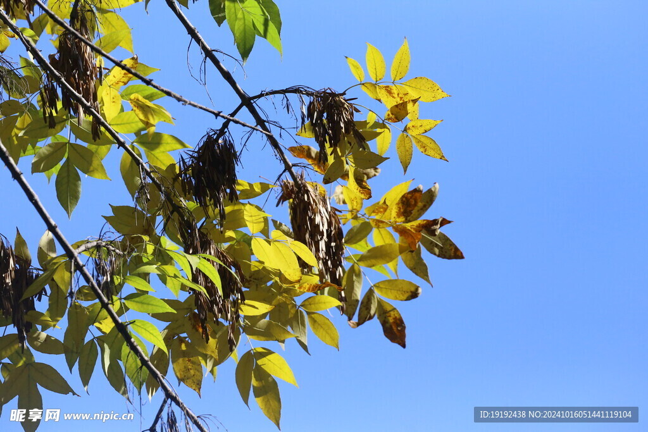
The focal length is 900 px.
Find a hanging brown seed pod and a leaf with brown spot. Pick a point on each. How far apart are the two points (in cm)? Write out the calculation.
Hanging brown seed pod: pixel (78, 68), depth: about 111.6 cm
Leaf with brown spot: pixel (186, 365), depth: about 109.4 cm
Offset in the image plane: about 39.0 cm
Depth offset = 111.6 - 109.4 = 2.2 cm
Total distance = sqrt(offset in the image plane^2 + depth offset^2) = sqrt(39.0^2 + 2.2^2) = 39.1 cm
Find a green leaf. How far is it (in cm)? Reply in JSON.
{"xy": [75, 333], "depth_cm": 111.8}
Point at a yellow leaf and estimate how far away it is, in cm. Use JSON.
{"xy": [244, 376], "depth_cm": 109.6}
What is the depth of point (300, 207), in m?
1.12
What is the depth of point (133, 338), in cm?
99.4
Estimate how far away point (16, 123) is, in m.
1.23
